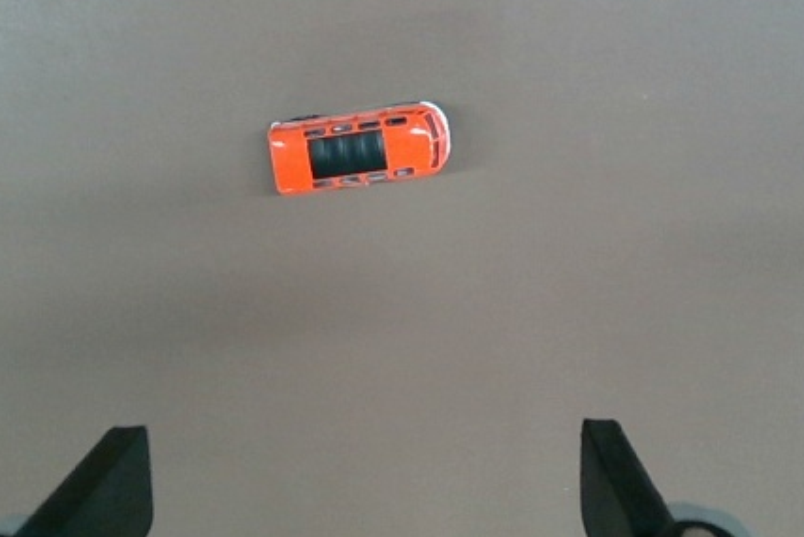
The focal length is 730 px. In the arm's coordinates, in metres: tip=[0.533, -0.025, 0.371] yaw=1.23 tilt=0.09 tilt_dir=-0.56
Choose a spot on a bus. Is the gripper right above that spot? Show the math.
Bus: pixel (356, 149)
Where the gripper would land: (410, 168)
Offset right in the picture ~ -0.034 m
Offset up in the picture ~ 0.013 m
Picture right, in the arm's axes = (cos(yaw), sin(yaw)) = (cos(1.23), sin(1.23)) = (0.334, 0.942)
Picture up, in the arm's axes = (-sin(yaw), cos(yaw)) = (-0.942, 0.334)
Move = offset right * picture right + offset up * picture up = -0.034 * (0.334, 0.942) + 0.013 * (-0.942, 0.334) = (-0.024, -0.028) m
New position = tip + move = (0.533, -0.025) + (-0.024, -0.028) = (0.509, -0.053) m
Length of the move = sqrt((-0.024)**2 + (-0.028)**2) = 0.037 m
Lined up (within 0.02 m)? 0.037 >= 0.02, so no
